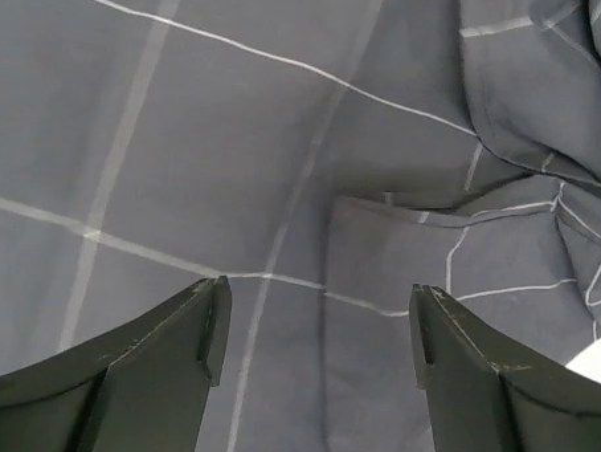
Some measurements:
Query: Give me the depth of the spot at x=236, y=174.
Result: 22.9 cm
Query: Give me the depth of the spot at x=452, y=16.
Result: 24.7 cm
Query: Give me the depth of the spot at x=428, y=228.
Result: 22.3 cm
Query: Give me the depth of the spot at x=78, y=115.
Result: 23.0 cm
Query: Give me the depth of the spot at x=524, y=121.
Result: 23.3 cm
